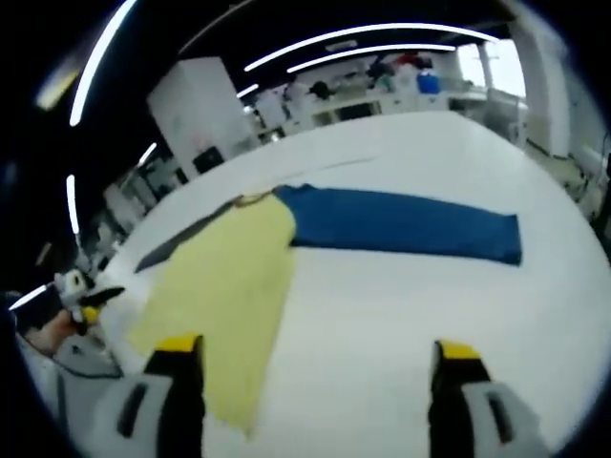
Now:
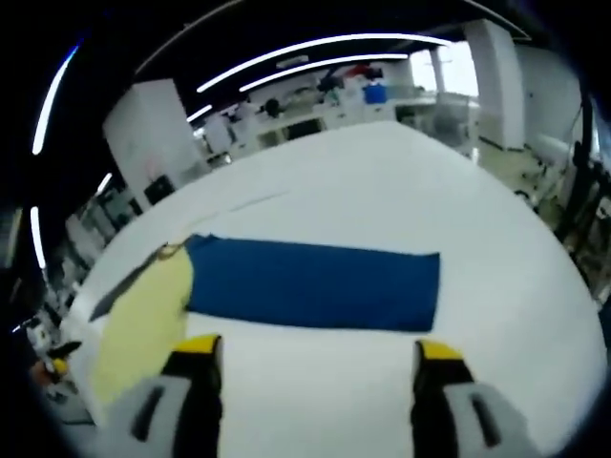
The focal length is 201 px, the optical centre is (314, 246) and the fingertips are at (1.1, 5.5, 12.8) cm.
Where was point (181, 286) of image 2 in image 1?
[286, 224]
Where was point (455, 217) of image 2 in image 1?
[521, 193]
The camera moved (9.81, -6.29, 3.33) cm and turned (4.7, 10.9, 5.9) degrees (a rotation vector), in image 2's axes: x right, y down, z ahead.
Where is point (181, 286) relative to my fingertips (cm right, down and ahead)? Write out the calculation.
In image 1: (286, 224)
Lens distortion: too large to triangulate
Estimated depth: about 26.7 cm
Right of the camera: about -21.4 cm
Down from the camera: about 6.5 cm
Offset = (right, down, depth) - fingertips = (-21.4, 6.5, 26.7) - (1.1, 5.5, 12.8) = (-22.5, 1.0, 13.9) cm
Is that point where the fingertips would close? no
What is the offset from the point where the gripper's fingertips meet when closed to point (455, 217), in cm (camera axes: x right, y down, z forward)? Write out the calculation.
In image 1: (521, 193)
Lens distortion: too large to triangulate
Estimated depth: about 22.1 cm
Right of the camera: about 19.2 cm
Down from the camera: about -4.0 cm
Offset = (right, down, depth) - fingertips = (19.2, -4.0, 22.1) - (1.1, 5.5, 12.8) = (18.1, -9.5, 9.3) cm
Is that point where the fingertips would close? no
